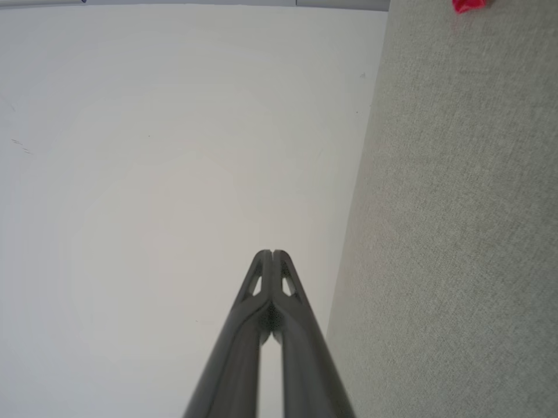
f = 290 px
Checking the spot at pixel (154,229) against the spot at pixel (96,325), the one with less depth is the spot at pixel (154,229).
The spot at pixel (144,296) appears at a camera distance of 713 mm.
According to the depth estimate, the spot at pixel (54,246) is 636 mm from the camera.
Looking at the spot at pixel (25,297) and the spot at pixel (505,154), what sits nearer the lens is the spot at pixel (505,154).
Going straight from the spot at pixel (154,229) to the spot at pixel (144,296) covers 200 mm.
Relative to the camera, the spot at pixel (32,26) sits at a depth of 452 mm.
